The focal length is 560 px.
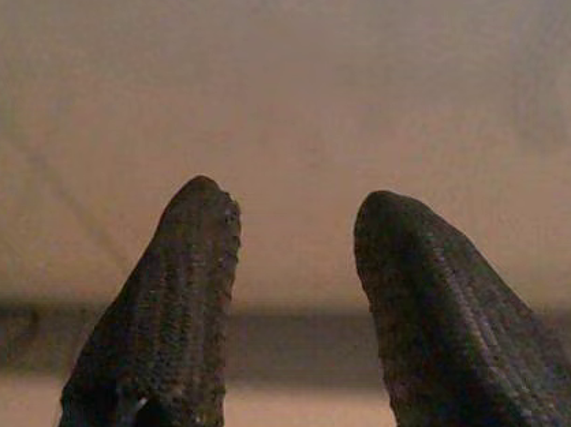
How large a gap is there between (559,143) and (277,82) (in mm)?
192

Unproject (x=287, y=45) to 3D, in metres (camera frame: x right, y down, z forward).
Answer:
(0.001, -0.094, 0.303)

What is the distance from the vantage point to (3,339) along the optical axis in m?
0.833

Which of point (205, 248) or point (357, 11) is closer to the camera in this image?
point (205, 248)

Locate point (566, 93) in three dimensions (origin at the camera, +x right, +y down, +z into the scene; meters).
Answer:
(0.165, -0.071, 0.327)

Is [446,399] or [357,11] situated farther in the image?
[357,11]

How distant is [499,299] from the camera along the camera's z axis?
0.229ft

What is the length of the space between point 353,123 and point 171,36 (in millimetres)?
131

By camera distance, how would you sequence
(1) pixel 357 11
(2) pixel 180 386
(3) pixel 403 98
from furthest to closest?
(3) pixel 403 98 > (1) pixel 357 11 > (2) pixel 180 386

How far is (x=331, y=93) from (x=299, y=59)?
3.5 centimetres

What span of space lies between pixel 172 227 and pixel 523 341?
0.048 m

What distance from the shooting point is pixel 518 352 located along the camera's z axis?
6.4cm

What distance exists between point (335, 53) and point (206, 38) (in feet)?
0.239

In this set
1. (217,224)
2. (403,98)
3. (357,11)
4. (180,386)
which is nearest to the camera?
(180,386)

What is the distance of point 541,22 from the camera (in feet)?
0.920

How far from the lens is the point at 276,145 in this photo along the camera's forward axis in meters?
0.386

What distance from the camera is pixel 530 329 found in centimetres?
6.7

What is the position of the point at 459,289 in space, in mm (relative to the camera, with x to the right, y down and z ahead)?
(21, 9, 70)

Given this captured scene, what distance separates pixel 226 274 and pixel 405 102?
28.3 centimetres

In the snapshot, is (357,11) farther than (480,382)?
Yes

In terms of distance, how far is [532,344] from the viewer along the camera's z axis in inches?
2.57

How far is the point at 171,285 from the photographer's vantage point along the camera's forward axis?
0.228 ft

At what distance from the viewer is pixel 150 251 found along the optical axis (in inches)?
2.99
